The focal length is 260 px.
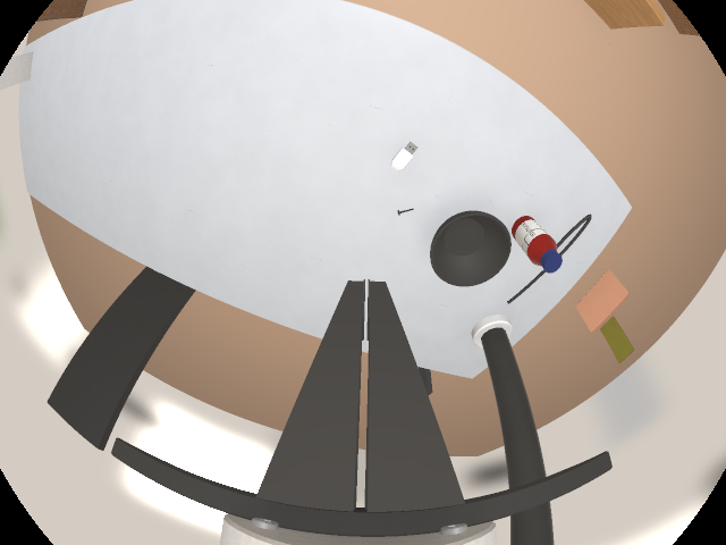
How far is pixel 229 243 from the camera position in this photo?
409 mm

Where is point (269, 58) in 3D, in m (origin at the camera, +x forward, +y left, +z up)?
(0.231, 0.119, 0.272)

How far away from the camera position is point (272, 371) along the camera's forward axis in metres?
2.323

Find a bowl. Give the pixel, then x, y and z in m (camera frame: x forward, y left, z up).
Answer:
(470,249), at (0.377, -0.168, 0.036)

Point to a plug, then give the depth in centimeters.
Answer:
(404, 157), 29.8 centimeters

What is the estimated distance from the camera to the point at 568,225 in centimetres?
33.3

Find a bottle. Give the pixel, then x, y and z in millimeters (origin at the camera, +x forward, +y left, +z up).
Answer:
[537, 244], at (287, -233, 37)

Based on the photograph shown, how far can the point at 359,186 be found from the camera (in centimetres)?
33.8

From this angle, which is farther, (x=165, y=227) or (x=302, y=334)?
(x=302, y=334)

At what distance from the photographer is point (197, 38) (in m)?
0.198

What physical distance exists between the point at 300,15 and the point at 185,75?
0.189m

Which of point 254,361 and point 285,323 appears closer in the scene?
point 285,323

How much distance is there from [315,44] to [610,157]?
5.437 feet

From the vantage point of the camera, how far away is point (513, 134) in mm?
268

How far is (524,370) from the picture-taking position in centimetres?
208.5

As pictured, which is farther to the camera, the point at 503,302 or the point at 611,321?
the point at 611,321

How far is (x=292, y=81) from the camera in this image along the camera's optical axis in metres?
0.252

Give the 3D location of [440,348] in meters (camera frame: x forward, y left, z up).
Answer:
(0.536, -0.173, -0.168)

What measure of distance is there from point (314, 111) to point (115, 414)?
1298 millimetres

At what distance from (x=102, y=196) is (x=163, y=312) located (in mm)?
897
